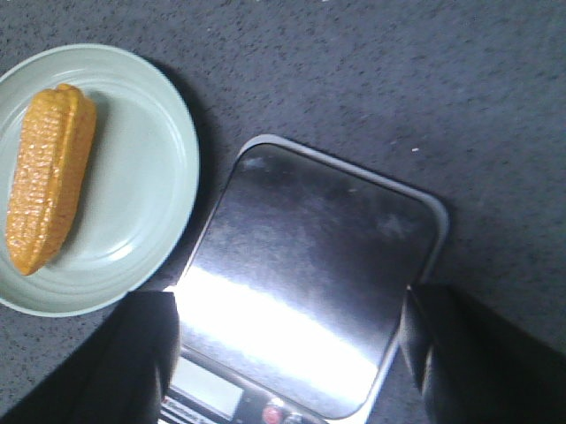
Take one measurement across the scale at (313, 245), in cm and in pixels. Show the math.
Real size ≈ 14.0 cm
Edge pixels: (187, 263), (395, 351)
Size in the image = √((395 - 187)² + (351 - 263)²) = 226 px
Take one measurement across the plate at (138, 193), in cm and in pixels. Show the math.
Real size ≈ 18.9 cm
Edge pixels: (99, 45), (99, 307)
Size in the image = 307 - 45 = 262 px
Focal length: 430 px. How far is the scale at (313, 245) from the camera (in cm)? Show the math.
Distance from the camera = focal length × real size / size in the image = 430 × 14.0 / 226 = 26.6 cm
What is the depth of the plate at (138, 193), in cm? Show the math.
Distance from the camera = focal length × real size / size in the image = 430 × 18.9 / 262 = 31.0 cm
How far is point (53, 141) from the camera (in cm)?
30.4
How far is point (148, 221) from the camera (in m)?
0.32
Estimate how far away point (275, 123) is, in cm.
32.5
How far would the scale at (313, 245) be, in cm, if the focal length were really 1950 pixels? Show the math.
Distance from the camera = focal length × real size / size in the image = 1950 × 14.0 / 226 = 120.8 cm
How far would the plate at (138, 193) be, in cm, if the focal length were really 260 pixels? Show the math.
Distance from the camera = focal length × real size / size in the image = 260 × 18.9 / 262 = 18.8 cm
